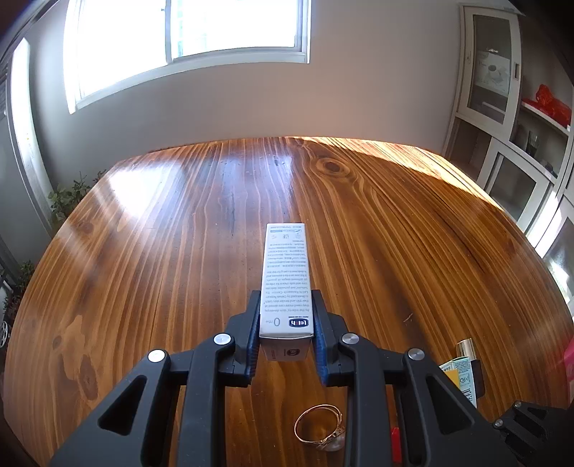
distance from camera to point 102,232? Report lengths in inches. around 9.9 in
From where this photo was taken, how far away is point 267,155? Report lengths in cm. around 42.7 cm
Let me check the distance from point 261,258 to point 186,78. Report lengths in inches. around 40.4 in
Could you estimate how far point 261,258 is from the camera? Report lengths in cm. around 22.6 cm
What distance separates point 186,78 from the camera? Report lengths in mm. around 750 mm
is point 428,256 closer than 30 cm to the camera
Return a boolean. true
